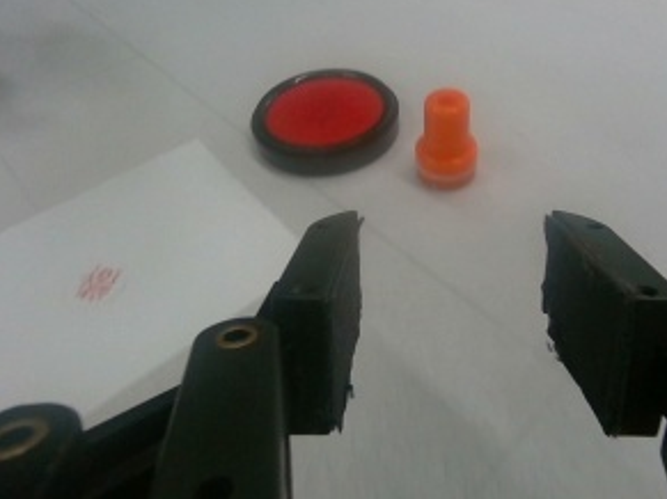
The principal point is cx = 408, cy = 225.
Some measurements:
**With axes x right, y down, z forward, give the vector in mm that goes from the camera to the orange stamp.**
(16, -33, 200)

